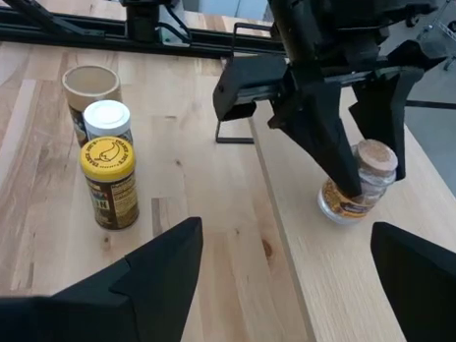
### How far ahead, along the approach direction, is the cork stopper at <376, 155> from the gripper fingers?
11 cm

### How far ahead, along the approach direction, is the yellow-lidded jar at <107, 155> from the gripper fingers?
19 cm

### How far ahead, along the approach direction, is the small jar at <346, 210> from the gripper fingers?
12 cm

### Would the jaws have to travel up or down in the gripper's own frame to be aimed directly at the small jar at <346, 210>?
down

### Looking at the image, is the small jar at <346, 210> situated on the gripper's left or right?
right

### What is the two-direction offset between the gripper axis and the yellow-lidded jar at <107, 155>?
left: 15 cm, down: 3 cm

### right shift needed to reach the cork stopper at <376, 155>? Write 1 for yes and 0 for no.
1

